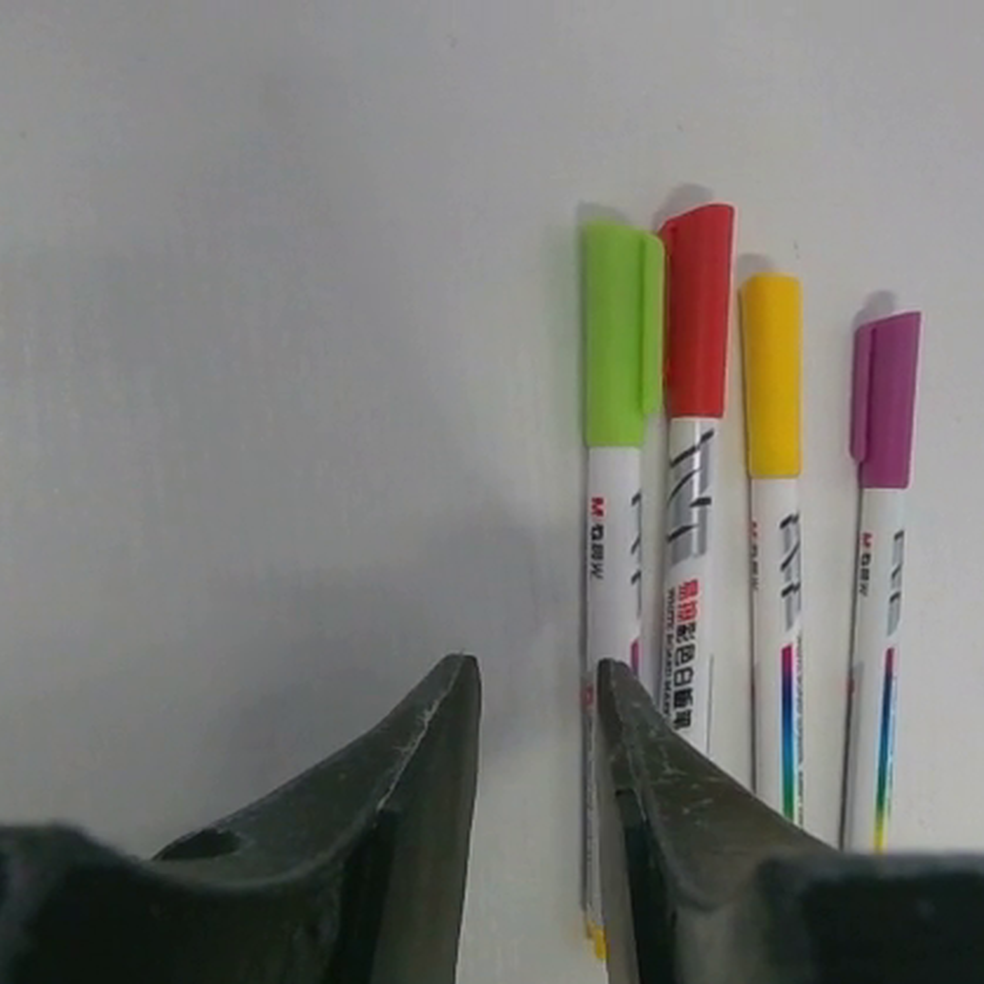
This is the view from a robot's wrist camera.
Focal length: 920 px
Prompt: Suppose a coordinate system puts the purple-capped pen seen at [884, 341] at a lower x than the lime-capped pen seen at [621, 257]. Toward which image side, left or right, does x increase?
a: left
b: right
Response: a

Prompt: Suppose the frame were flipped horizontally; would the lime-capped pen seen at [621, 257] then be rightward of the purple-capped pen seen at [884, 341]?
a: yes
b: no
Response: a

